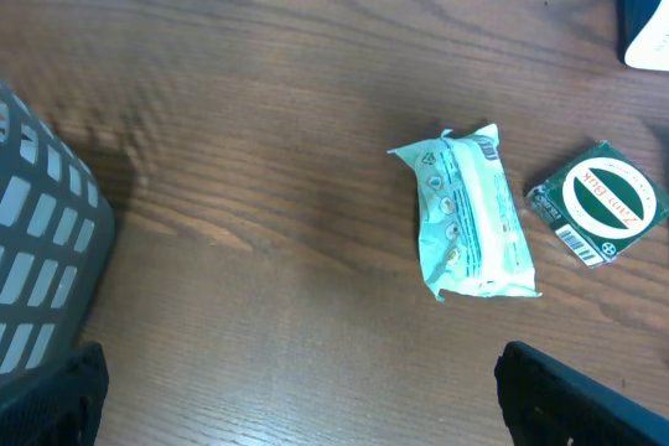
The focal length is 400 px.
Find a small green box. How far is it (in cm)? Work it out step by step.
Position in the image: (597, 202)
Edges: (558, 235), (641, 173)
Apparent span = sqrt((641 - 558)^2 + (235 - 173)^2) = 104 px
Actual span ≈ 6.5 cm
Distance from the camera = focal length * actual span / apparent span = 400 * 6.5 / 104 = 25.0 cm
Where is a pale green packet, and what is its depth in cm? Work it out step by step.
Position in the image: (476, 262)
Edges: (441, 134), (484, 297)
Apparent span = sqrt((484 - 441)^2 + (297 - 134)^2) = 169 px
Actual span ≈ 11.1 cm
Distance from the camera = focal length * actual span / apparent span = 400 * 11.1 / 169 = 26.3 cm
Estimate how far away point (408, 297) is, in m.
0.28
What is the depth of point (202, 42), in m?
0.36
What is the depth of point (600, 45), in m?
0.32
